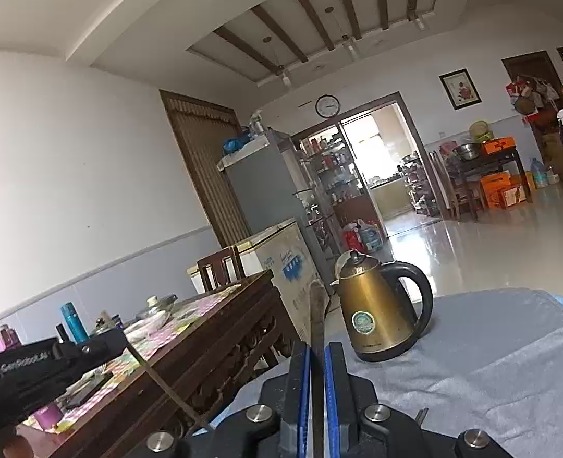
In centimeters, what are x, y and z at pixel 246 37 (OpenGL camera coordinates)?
(-40.1, 196.8, -284.6)

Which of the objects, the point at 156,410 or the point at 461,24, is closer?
the point at 156,410

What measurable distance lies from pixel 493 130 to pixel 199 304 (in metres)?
4.620

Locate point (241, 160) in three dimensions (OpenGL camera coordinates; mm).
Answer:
(-416, 709, -3241)

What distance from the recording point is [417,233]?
4.006 meters

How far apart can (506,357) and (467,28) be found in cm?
512.8

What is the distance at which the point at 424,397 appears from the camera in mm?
433

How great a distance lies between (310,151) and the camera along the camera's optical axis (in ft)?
15.747

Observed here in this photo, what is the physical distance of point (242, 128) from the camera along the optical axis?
4333 mm

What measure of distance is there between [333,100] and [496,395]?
4.723 m

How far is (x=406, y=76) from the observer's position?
408.0 cm

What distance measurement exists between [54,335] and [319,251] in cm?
245.8

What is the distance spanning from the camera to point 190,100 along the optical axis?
326.3 cm

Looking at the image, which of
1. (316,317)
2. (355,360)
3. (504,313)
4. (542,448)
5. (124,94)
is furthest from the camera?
(124,94)

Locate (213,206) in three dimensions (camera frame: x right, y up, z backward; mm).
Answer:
(-635, 217, -2946)

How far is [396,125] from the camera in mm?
4491

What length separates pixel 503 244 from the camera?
2343mm

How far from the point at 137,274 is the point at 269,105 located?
3773mm

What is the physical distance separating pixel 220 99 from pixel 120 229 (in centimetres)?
262.4

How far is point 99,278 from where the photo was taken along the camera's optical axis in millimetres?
1579

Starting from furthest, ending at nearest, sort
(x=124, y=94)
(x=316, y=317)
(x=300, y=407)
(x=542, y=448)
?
(x=124, y=94) → (x=542, y=448) → (x=316, y=317) → (x=300, y=407)

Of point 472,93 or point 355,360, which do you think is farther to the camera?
point 472,93

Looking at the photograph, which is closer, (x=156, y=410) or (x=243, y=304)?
(x=156, y=410)
